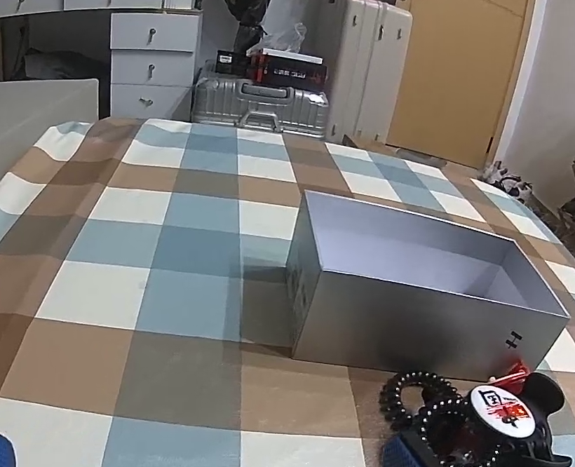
Relative to the camera, is the surface at (x=34, y=132) nearer than the surface at (x=500, y=286)? Write 1 for yes and 0 for no. Answer: 0
Which is the far one, the surface at (x=227, y=221) or the surface at (x=285, y=307)? Answer: surface at (x=227, y=221)
In this picture, how far from the camera is the surface at (x=306, y=126) in centimeters? Leave out the unit. Answer: 153.8
the depth at the surface at (x=471, y=158) in centimeters? Leave out the unit. Answer: 245.5
From the camera, how far is the surface at (x=313, y=10) in centimeters? Leave out the unit. Answer: 196.2
